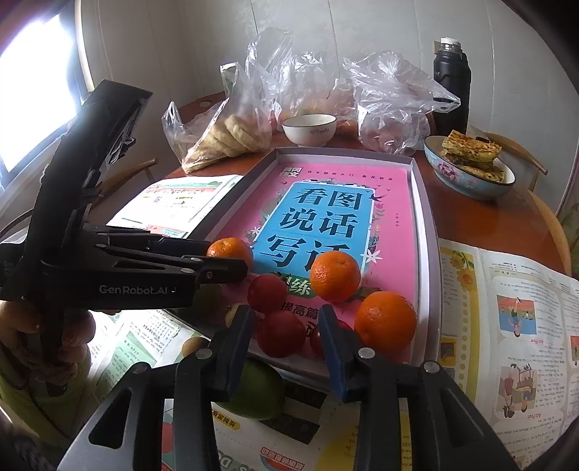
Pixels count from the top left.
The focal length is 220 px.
**Question:** Let's figure out how wide the red fruit located at x=280, y=334 is.
**Answer:** 1.3 in

**Question:** between the white bowl located at x=309, y=129 and the red fruit located at x=280, y=334 which is further from camera
**Answer:** the white bowl

